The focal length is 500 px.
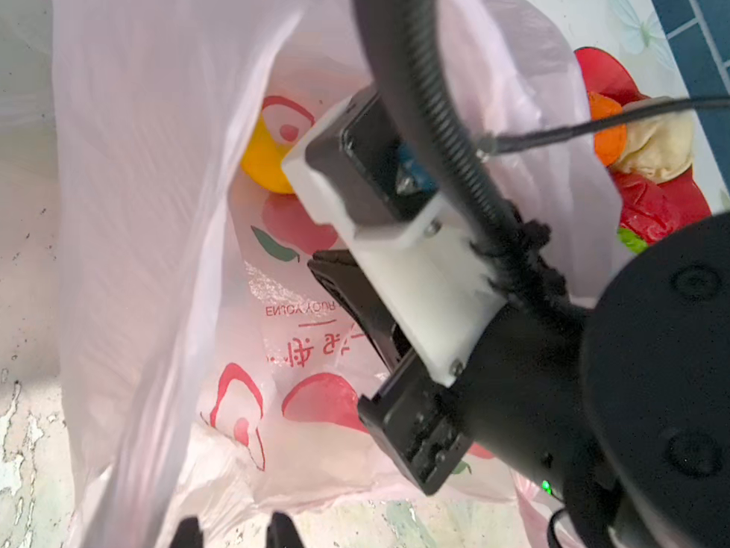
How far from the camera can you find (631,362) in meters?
0.105

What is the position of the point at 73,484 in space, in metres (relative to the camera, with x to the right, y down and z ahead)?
(-0.166, 0.114, 0.260)

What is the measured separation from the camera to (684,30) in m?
0.765

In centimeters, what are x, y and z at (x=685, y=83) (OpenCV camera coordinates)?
(39.6, -23.5, 77.7)

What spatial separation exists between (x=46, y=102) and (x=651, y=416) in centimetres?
34.1

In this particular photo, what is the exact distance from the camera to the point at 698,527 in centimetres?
9.3

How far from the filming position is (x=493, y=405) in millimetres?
183

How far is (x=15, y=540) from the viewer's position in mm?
242

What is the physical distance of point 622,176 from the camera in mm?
513

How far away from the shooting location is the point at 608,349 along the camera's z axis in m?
0.107

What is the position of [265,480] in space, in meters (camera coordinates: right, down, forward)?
(-0.066, 0.123, 0.320)

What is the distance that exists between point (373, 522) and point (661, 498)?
300 mm

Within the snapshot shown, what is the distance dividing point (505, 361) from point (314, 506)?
0.209m

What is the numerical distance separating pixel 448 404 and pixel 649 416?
10.1 cm

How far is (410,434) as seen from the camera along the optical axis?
7.78 inches

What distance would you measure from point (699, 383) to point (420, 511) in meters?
0.320

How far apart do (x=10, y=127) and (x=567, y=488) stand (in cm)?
33.1

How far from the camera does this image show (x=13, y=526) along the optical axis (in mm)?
242

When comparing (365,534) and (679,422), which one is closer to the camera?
(679,422)
